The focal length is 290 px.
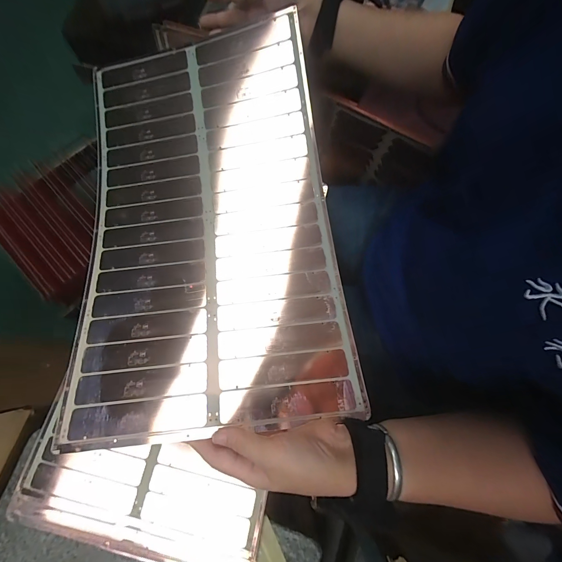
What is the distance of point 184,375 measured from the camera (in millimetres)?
309

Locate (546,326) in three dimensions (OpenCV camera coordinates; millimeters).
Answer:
(162, 28, 191)

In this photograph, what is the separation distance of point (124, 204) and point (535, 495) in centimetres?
52.1

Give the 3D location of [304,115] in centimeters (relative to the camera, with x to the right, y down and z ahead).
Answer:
(3.1, -22.3, 39.3)

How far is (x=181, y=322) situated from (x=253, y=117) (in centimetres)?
29.2

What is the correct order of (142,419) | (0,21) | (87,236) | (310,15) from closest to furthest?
(142,419) < (310,15) < (87,236) < (0,21)

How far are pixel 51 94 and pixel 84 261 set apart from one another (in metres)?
0.74

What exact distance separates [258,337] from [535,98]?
0.31 m

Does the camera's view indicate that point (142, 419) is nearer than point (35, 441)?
Yes

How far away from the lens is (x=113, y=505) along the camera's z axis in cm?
36.8

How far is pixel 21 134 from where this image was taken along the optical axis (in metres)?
1.04

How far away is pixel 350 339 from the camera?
333mm

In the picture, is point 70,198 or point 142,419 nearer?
point 142,419

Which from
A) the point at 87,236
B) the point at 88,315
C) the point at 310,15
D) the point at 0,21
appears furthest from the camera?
the point at 0,21

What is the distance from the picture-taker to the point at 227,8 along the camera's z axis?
394 millimetres

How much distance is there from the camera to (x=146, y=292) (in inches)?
13.79

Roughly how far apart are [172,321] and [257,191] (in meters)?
0.20

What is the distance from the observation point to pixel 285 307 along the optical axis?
346 mm

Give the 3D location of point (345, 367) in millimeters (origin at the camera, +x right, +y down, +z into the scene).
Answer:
(68, 92, 320)

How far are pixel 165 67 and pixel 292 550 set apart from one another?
26.50 inches

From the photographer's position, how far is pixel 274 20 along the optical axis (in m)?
0.38

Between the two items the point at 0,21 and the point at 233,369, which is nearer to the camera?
the point at 233,369

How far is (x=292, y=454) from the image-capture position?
0.823ft
